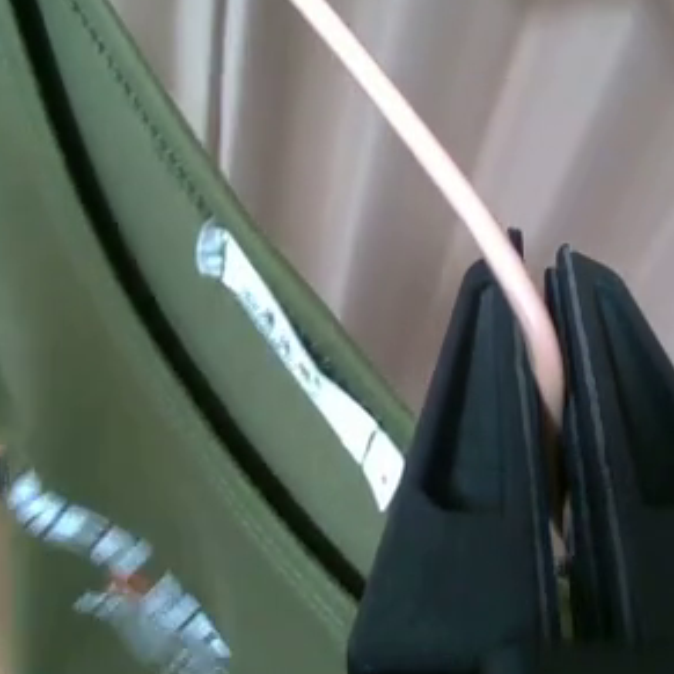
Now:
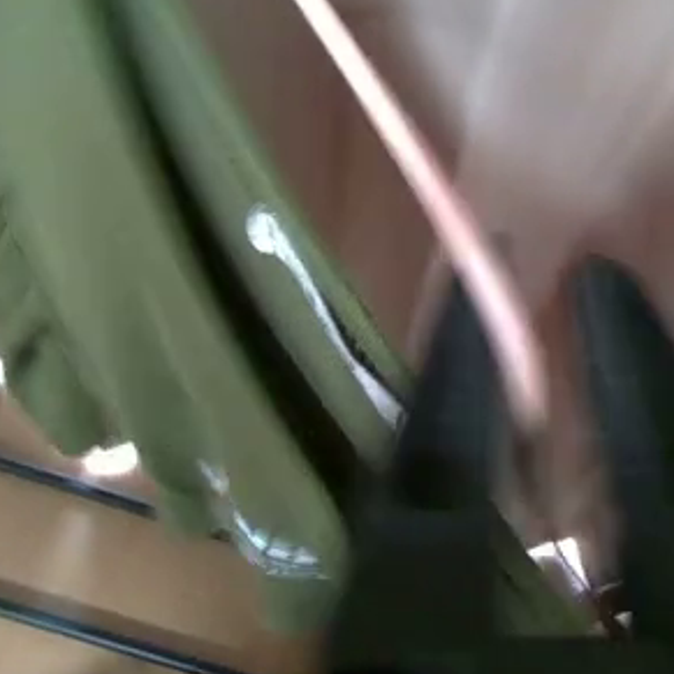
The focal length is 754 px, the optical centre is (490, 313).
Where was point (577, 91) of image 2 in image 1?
[636, 164]
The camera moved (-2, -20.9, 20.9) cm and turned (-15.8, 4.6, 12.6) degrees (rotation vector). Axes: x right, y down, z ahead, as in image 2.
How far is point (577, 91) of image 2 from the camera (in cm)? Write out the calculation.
Same point in image 1: (636, 164)
Lens distortion: small
Without the rotation = (636, 164) rotated by (15.8, -4.6, -12.6) degrees = (523, -92)
Parallax in y = -92 - 91 = -183 px
Pixels from centre = -92 - 313 = -405 px
Depth = (focal length * move down - pixels from centre * move ahead) / parallax = (754 * (-20.9) - (-405) * 20.9) / (-183) = (-15758.6 - (-8464.5)) / (-183) = -7294.1 / (-183) = 39.9 cm
